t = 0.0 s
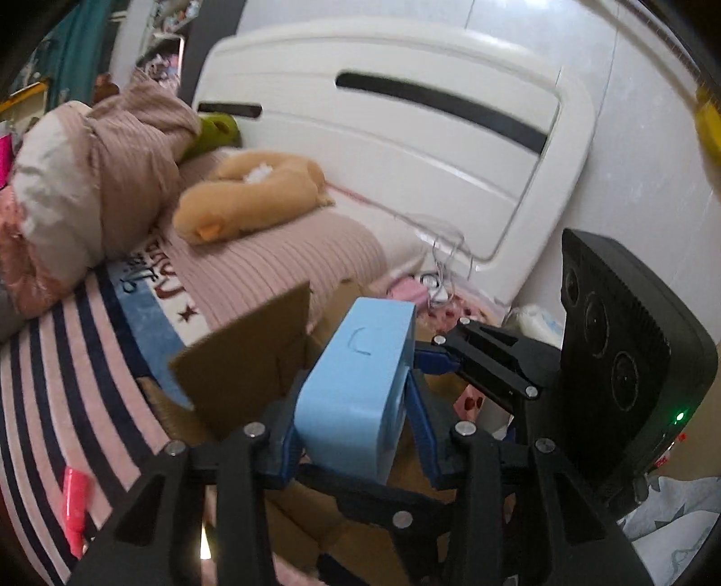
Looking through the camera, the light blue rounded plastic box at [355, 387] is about 8.7 centimeters away.
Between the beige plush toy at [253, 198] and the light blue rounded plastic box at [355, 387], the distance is 43.1 centimeters.
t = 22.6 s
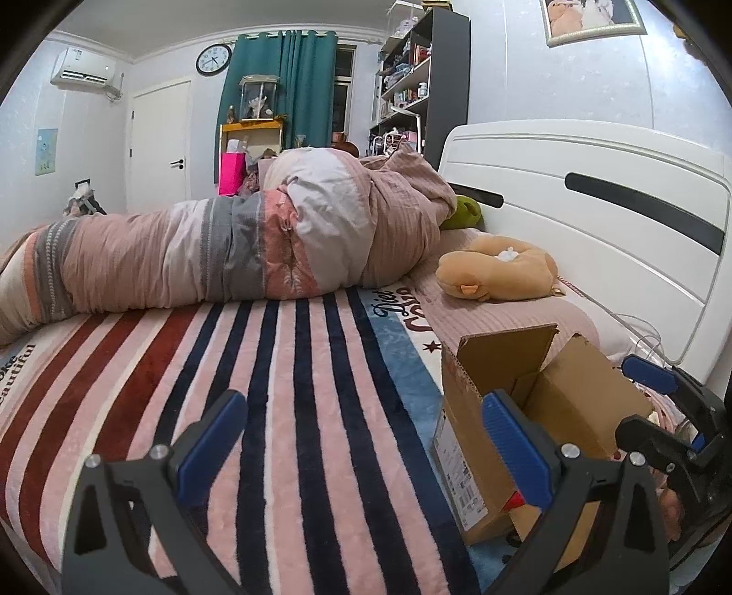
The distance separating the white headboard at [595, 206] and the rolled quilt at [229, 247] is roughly 93.4 centimeters.
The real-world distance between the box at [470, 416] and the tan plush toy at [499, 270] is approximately 40.8 centimeters.
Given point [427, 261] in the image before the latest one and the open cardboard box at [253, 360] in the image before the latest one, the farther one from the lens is point [427, 261] in the image before the latest one.
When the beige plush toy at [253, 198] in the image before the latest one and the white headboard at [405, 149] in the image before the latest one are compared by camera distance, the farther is the white headboard.
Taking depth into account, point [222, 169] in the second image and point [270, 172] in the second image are 75.0 centimeters apart.
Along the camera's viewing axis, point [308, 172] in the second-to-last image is 54.6 centimeters out.
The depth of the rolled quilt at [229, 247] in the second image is 55.9 centimeters.
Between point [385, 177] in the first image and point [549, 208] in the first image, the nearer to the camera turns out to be point [549, 208] in the first image.
